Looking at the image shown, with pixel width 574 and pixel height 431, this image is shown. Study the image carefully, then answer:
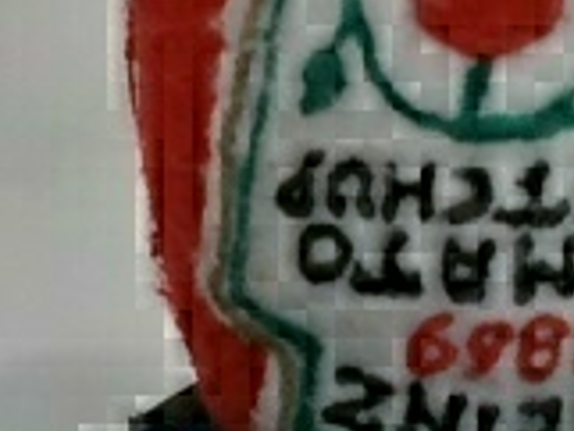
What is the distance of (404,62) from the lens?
127 millimetres

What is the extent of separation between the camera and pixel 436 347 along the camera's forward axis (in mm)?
132

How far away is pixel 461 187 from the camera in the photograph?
0.129 metres

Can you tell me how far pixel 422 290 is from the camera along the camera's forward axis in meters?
0.130

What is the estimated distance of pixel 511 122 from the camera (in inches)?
5.04

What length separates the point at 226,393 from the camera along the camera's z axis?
13.5 centimetres

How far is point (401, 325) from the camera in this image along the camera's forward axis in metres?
0.131

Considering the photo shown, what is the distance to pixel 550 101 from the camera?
12.8 cm

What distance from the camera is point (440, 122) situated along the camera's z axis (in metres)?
0.128

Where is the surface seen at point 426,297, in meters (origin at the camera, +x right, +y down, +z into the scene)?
(0.016, 0.010, 0.131)
